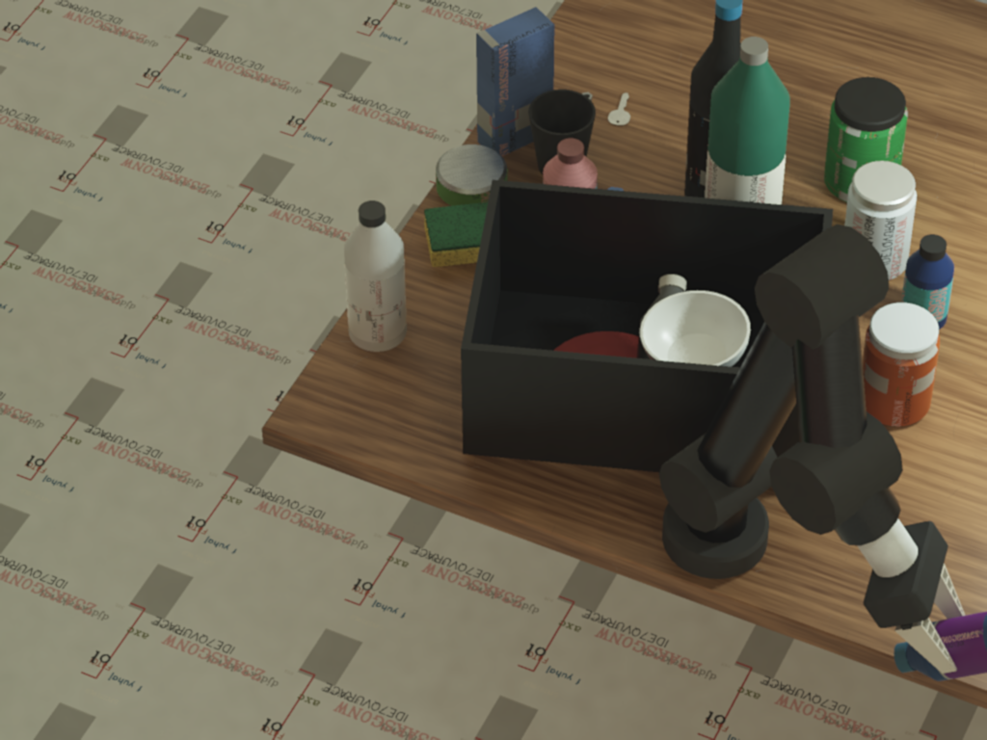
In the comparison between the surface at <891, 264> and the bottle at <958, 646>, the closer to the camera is the bottle at <958, 646>.
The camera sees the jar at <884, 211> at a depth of 3.50 metres.
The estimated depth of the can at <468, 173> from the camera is 3.66 metres.
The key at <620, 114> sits 3.78 metres from the camera.
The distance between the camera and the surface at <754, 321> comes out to 3.54 metres.
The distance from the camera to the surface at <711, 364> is 3.37 metres.
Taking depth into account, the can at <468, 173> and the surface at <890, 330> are 0.58 metres apart.
